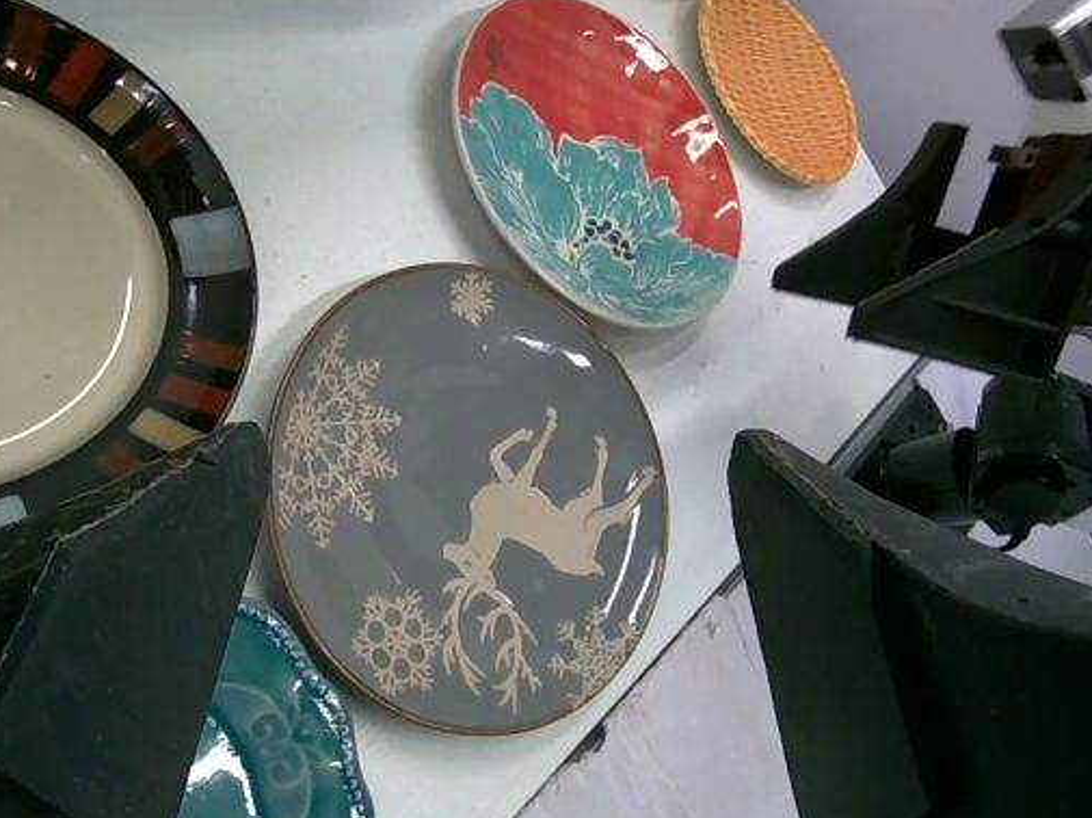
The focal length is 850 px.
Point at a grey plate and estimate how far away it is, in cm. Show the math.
Pixel: (470, 483)
Edges: (469, 267), (469, 732)
Apparent size = 732 - 267 = 465 px
Actual size ≈ 20.9 cm
Depth = focal length × actual size / apparent size = 850 × 20.9 / 465 = 38.2 cm
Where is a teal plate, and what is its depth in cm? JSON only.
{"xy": [273, 786], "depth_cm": 30.4}
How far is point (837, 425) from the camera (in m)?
0.59
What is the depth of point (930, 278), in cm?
33.0
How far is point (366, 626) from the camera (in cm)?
34.0
